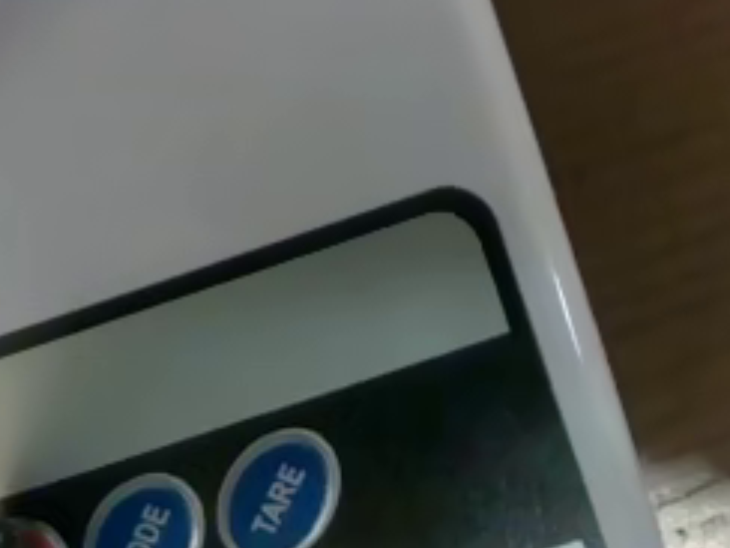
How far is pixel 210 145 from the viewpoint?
0.289 ft

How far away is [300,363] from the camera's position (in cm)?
9.3

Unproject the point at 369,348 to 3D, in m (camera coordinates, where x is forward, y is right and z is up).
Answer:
(0.092, 0.001, -0.007)

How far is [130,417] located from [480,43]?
48mm

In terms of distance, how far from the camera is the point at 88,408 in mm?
95

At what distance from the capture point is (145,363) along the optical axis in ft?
0.307

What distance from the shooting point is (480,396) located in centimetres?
9.3

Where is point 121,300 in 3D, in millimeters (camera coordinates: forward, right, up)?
(92, -22, -2)

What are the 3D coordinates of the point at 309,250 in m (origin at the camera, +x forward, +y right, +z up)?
(0.090, -0.005, 0.002)

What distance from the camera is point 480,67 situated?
8.6 cm

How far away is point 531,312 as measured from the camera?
0.297 ft

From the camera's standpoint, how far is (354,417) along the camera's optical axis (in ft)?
0.308

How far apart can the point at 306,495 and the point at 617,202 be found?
47 mm

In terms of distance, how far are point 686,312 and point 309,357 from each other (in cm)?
4.5

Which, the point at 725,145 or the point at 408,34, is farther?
the point at 725,145

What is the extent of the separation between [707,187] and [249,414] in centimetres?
5.6

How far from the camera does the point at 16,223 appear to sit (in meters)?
0.091

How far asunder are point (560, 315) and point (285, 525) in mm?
34
